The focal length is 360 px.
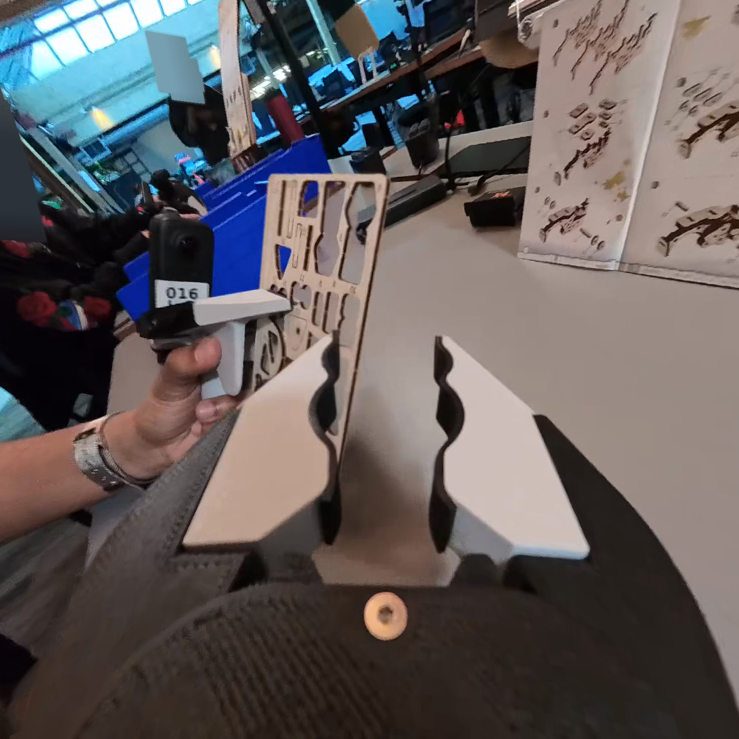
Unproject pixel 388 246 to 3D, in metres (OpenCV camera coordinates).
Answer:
(0.026, -0.158, 0.457)

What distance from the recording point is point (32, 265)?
81.2cm

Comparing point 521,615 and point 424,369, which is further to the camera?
point 424,369

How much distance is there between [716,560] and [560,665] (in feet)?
0.425

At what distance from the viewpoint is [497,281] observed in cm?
30.0

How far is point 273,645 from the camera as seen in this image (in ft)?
0.157

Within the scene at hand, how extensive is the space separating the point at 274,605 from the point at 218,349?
198 millimetres

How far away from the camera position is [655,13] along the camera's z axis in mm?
189

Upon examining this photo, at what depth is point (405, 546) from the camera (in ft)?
0.586

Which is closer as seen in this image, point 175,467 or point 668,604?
point 668,604

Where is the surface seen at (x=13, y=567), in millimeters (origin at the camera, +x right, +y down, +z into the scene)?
(-1593, 886, 1710)

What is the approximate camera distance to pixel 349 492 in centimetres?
21.8

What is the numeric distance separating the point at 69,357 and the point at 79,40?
6.465 metres

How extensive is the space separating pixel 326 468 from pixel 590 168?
282 mm

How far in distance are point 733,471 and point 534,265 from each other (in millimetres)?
202

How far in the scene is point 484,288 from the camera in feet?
0.989

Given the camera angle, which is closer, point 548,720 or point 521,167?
point 548,720

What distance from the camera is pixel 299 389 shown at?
101 mm

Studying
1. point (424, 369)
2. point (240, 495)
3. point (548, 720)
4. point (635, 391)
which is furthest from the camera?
point (424, 369)

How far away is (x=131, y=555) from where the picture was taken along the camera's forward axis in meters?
0.063

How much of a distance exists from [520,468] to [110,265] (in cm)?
104.0

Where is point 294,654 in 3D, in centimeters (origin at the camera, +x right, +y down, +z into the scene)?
(-0.9, 3.7, 4.7)

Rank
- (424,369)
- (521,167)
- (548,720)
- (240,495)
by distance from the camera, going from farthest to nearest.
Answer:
(521,167) > (424,369) > (240,495) > (548,720)
